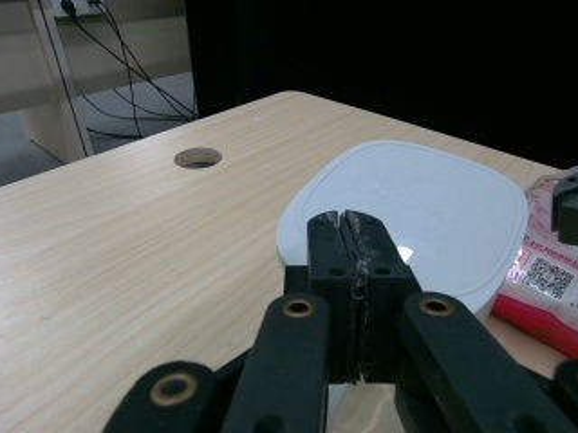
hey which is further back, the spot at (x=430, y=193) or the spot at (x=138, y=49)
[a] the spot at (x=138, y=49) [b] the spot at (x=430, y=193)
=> a
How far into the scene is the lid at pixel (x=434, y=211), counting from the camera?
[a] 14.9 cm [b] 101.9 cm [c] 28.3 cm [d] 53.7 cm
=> a
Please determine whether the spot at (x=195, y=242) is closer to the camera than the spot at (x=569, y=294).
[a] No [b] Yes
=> a
